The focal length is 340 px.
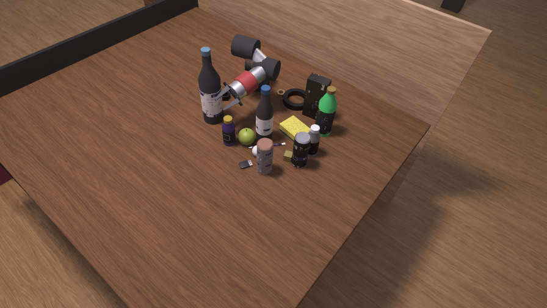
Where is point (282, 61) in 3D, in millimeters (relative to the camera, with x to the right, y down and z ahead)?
(41, -428, 1556)

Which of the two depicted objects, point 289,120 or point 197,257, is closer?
point 197,257

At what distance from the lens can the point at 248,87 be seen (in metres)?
1.15

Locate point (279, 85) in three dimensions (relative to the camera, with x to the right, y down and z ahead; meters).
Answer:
(0.025, -0.295, 1.444)

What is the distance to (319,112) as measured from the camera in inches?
46.71

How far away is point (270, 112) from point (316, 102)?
222 millimetres

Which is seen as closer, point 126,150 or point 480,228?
point 126,150

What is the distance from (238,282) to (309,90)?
0.70 m

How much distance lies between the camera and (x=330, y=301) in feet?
5.16

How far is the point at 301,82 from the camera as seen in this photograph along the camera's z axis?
1.46 m

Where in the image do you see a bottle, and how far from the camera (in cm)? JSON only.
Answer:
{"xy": [314, 140], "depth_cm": 112.6}

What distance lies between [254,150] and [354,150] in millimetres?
365

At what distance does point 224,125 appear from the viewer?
1142 mm

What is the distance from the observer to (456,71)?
1247 millimetres

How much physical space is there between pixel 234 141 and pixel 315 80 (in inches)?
14.15

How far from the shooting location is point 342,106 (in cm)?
137.5

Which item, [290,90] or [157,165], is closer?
[157,165]

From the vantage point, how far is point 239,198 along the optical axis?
3.513 feet
